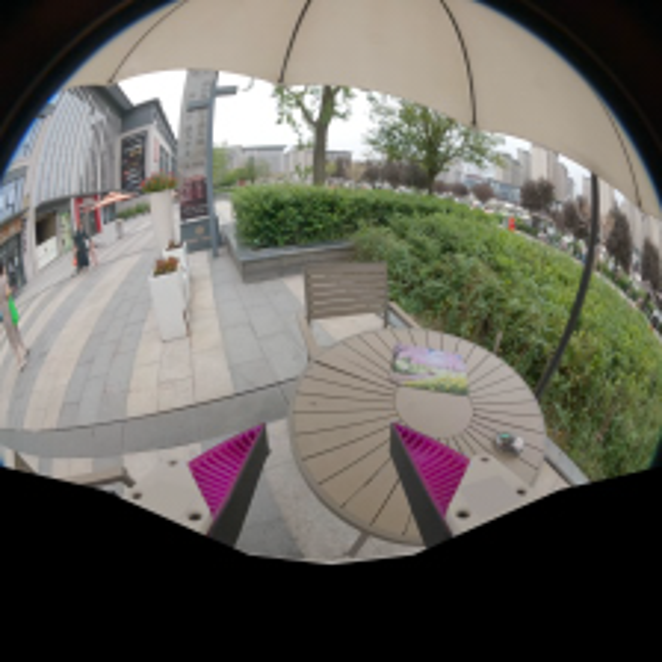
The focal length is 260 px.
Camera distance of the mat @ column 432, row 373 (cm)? 82.8 cm.
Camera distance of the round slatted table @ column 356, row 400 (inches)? Looks like 28.6 in.
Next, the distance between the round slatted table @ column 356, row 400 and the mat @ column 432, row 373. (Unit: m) 0.298 m
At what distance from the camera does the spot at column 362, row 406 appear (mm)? Looks like 707 mm.
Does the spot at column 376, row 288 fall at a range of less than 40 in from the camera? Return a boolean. False
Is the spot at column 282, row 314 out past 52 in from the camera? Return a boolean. True
